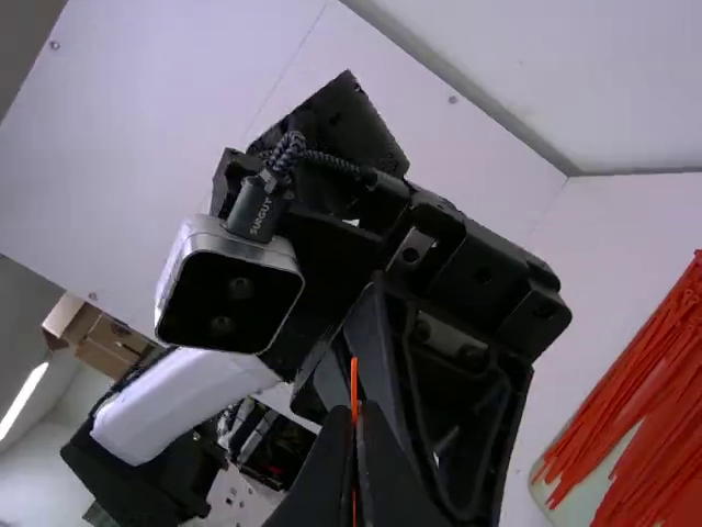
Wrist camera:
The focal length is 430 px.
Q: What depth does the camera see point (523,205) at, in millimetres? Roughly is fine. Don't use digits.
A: nine hundred ten millimetres
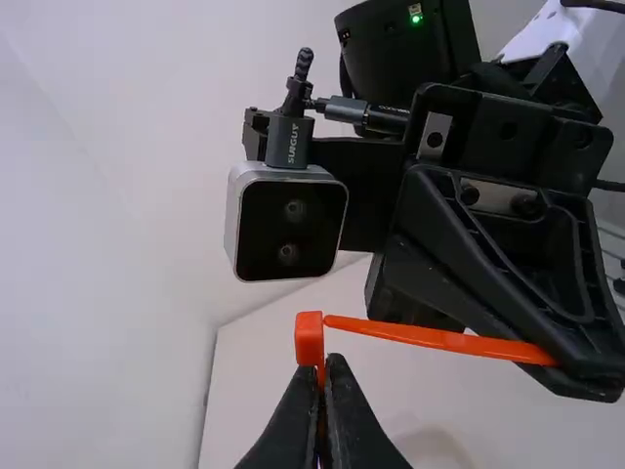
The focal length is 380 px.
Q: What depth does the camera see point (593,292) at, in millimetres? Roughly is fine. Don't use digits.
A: ninety-nine millimetres
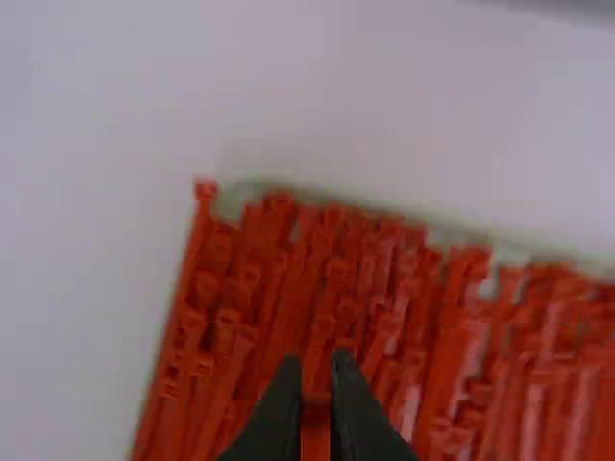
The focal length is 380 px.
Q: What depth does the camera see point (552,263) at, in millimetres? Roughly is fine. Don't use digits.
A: one hundred seventy millimetres
